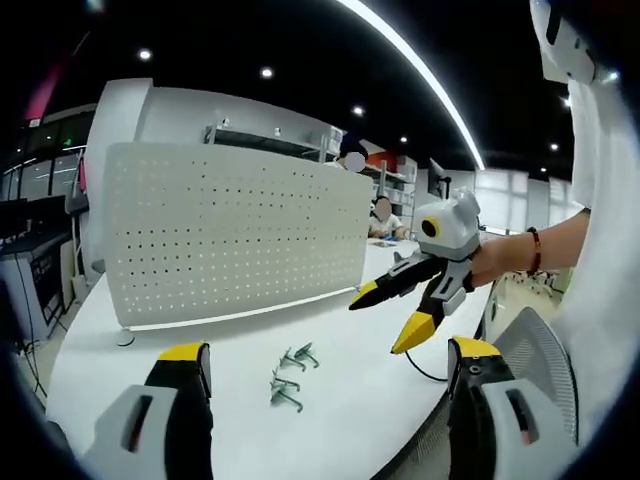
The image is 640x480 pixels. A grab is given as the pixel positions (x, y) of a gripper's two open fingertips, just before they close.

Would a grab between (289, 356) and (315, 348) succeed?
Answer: No

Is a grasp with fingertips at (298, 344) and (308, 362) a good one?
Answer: Yes

